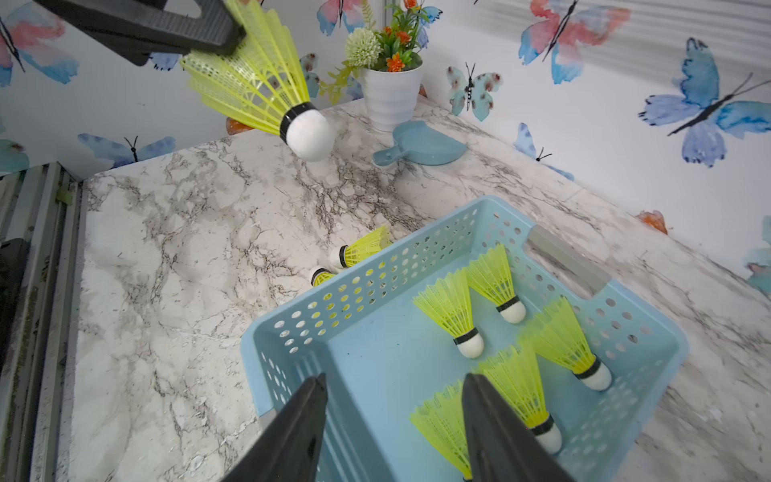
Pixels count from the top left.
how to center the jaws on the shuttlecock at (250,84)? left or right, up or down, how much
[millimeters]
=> 66 millimetres to the left; 92 millimetres up.
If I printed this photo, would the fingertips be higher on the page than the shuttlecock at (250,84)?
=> No.
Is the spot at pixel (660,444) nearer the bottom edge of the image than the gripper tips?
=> Yes.
